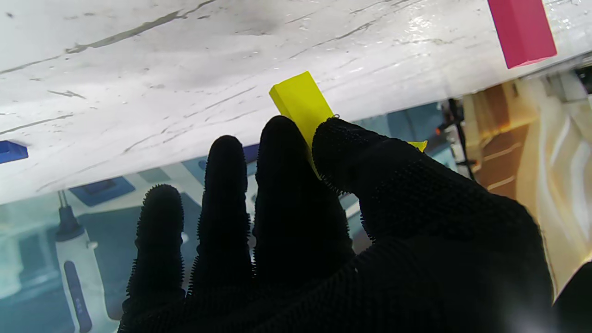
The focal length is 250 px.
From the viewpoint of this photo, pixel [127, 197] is 50.8 cm away.
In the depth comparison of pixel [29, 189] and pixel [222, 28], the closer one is pixel [222, 28].
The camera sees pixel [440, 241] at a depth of 5.1 cm.
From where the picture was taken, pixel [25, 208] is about 43.4 cm away.
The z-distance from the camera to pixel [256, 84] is 15.8 cm.
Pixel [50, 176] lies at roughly 23.1 cm from the camera.
